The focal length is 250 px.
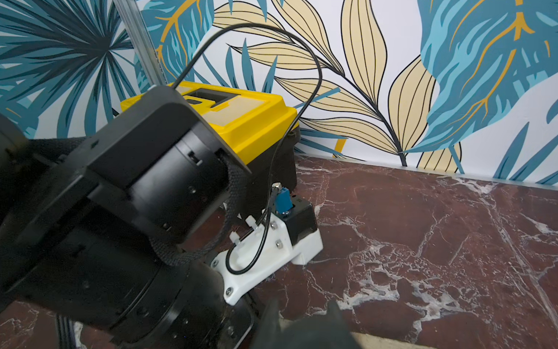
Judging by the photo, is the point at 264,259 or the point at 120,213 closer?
the point at 120,213

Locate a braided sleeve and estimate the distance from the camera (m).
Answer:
(234,190), 0.143 m

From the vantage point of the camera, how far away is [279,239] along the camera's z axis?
0.656 ft

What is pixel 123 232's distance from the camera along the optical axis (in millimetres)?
145

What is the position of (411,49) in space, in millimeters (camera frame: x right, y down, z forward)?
(236, -207, 416)

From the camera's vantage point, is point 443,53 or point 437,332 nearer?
point 437,332

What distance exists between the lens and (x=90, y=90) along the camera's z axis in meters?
0.61

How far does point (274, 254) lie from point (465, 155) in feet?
1.54

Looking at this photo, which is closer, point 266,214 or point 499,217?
point 266,214

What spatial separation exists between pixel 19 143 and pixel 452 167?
0.60 metres

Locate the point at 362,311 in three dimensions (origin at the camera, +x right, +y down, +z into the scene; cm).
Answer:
(10.4, 15.9, 30.1)

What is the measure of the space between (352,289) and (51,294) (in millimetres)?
299

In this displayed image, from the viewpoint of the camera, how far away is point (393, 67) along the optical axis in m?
0.44

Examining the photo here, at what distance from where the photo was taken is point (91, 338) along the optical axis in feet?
1.14

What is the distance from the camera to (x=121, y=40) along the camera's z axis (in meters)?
0.65

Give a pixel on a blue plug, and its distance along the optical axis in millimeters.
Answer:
[282,202], 204 millimeters

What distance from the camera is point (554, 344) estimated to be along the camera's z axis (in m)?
0.24

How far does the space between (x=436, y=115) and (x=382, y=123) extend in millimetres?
101

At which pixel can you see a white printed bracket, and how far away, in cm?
(271, 255), 19.6 cm

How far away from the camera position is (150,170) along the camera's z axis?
129 millimetres
